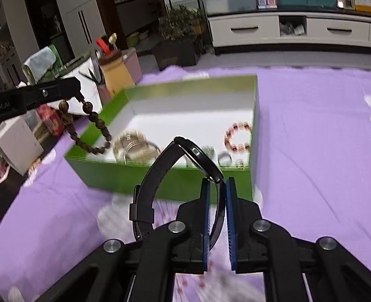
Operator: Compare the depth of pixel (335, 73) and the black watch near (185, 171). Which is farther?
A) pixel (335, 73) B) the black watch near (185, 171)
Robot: A
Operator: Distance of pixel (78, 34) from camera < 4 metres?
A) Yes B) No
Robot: A
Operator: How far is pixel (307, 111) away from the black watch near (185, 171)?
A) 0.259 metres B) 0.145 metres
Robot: A
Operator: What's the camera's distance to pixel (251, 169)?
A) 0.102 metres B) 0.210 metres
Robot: B
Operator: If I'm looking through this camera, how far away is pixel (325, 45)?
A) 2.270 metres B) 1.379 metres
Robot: B
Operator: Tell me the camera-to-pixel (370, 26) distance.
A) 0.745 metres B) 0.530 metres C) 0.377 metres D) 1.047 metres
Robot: D
